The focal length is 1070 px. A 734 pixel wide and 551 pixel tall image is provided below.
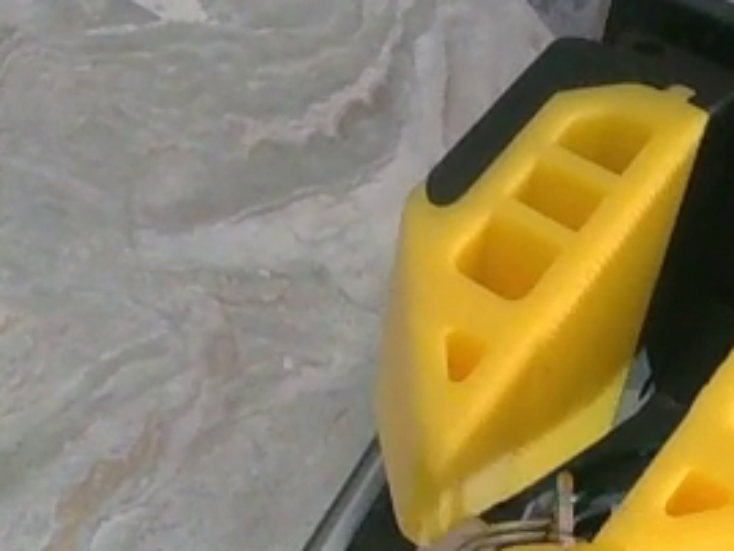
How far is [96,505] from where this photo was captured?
41.6 cm

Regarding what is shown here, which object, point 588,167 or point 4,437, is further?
point 4,437

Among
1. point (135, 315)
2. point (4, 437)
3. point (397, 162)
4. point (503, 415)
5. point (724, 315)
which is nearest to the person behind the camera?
point (503, 415)

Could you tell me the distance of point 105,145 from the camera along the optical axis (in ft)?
1.505

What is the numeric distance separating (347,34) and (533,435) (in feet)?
1.493

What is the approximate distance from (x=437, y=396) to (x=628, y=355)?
0.053 meters

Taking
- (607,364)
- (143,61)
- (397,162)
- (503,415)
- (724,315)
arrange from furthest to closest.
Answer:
(397,162)
(143,61)
(724,315)
(607,364)
(503,415)

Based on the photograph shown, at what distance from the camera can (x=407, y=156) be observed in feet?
1.857

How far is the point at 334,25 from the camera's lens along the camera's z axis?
0.559m

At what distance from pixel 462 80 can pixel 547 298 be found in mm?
504

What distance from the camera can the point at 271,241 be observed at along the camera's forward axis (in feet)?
1.630

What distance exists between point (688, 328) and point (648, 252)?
1.61 inches

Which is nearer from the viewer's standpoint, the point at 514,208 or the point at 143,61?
the point at 514,208

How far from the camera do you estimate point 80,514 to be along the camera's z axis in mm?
411

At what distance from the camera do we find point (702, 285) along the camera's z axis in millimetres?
172

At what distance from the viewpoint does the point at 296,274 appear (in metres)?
0.500

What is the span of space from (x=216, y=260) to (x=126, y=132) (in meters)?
0.065

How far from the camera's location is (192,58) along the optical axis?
1.632 feet

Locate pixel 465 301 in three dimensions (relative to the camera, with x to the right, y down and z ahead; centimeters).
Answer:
(1.1, 0.3, 12.2)

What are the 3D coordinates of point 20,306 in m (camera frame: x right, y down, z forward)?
(-0.125, 0.011, 0.420)

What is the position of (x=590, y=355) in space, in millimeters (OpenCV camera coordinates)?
(29, 11, 139)
